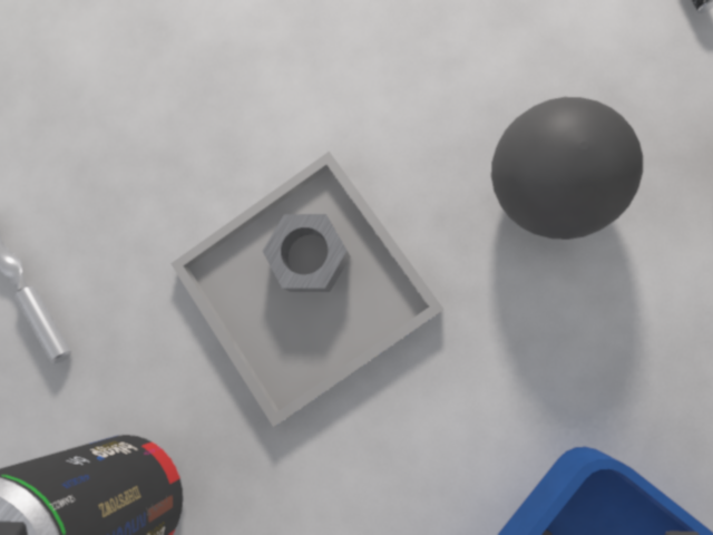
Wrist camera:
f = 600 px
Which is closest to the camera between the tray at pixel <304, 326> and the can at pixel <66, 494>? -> The can is the nearer one.
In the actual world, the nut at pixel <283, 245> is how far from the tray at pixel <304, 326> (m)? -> Around 0.045 m.
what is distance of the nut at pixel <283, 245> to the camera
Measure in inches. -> Looks like 12.4 in.
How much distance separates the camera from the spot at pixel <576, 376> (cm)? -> Close to 31.1 cm.
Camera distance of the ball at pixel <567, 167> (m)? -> About 0.261 m.
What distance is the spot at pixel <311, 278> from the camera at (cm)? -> The camera is 30.6 cm from the spot at pixel <311, 278>.
